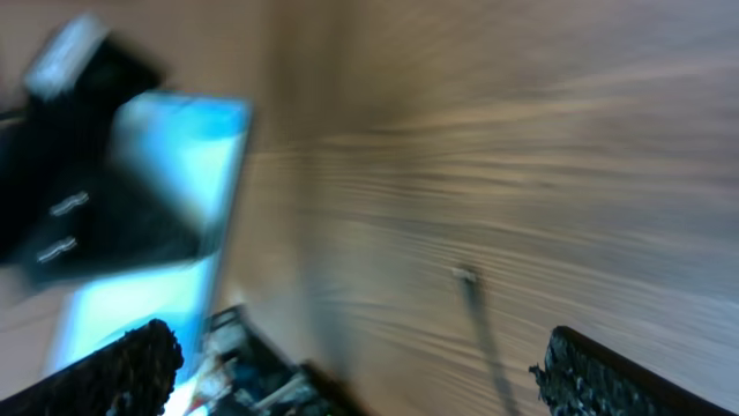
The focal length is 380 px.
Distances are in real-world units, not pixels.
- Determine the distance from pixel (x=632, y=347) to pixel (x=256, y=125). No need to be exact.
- 0.43 meters
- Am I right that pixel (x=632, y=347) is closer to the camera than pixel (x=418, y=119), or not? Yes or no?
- yes
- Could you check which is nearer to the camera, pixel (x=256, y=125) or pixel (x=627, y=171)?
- pixel (x=627, y=171)
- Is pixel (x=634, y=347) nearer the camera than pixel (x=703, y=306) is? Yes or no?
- no
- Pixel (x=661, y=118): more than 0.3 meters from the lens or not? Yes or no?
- no
